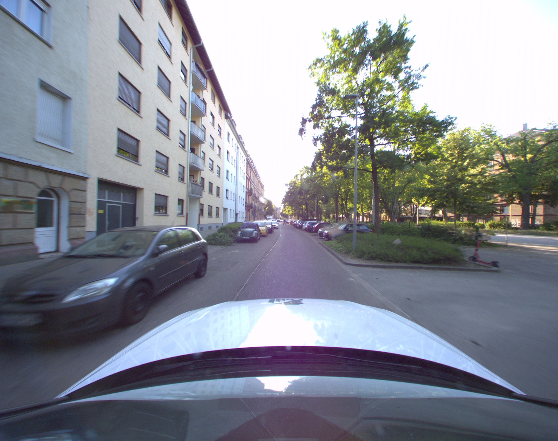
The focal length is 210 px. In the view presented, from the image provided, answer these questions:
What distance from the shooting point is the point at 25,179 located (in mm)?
6354

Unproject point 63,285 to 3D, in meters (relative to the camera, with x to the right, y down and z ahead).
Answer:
(-2.77, 0.82, 2.64)

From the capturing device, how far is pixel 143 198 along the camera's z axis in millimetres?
12182

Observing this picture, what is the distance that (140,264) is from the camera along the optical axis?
332 centimetres

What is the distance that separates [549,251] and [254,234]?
16871 mm

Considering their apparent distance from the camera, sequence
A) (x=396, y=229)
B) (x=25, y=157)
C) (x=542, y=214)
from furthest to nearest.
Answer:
(x=542, y=214), (x=396, y=229), (x=25, y=157)

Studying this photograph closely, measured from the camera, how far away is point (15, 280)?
281cm

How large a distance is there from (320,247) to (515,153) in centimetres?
3400

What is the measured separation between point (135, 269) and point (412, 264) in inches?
316

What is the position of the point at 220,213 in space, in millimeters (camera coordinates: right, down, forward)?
(-8778, -768, 29265)

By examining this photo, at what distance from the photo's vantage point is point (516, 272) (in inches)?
269

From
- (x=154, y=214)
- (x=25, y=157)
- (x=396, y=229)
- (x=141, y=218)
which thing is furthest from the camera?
(x=396, y=229)

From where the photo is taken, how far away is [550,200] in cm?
3657

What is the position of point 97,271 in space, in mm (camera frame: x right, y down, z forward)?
(-2644, 738, 2972)

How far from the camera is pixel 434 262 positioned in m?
7.53

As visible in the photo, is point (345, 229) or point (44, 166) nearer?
point (44, 166)

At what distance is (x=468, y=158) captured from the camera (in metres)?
14.4

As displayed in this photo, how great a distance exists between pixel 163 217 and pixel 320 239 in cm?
1178

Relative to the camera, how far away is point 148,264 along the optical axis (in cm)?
352

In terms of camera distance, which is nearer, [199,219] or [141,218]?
[141,218]

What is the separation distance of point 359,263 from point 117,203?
1197 cm

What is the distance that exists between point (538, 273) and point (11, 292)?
12.4m

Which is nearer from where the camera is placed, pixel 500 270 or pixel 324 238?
pixel 500 270
